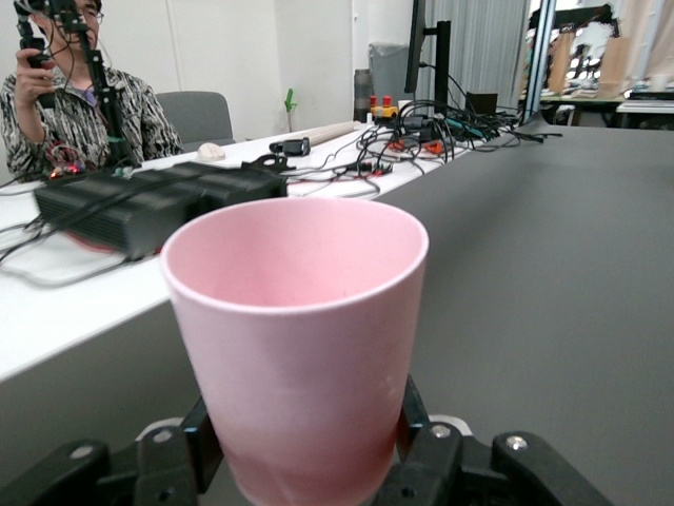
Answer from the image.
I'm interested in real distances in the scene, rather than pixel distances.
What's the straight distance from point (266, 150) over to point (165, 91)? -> My estimate is 1.338 metres.
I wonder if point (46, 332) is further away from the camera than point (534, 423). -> Yes.
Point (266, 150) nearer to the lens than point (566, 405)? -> No.
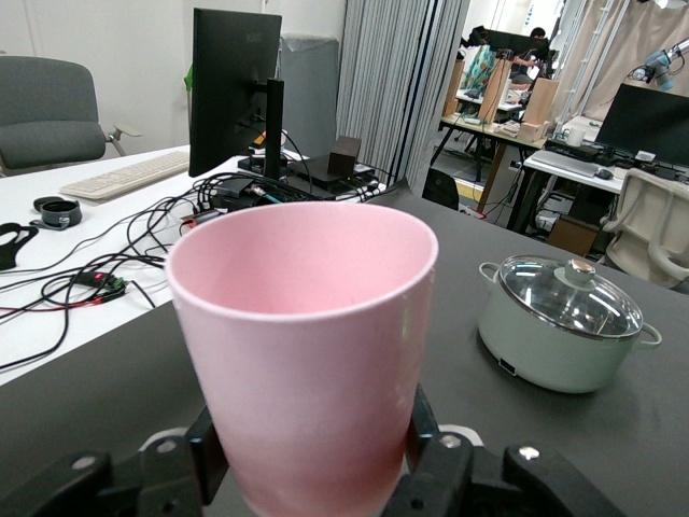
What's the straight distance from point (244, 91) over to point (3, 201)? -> My estimate is 0.612 metres.
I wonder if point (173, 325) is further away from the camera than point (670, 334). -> No.
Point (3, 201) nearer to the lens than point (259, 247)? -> No.
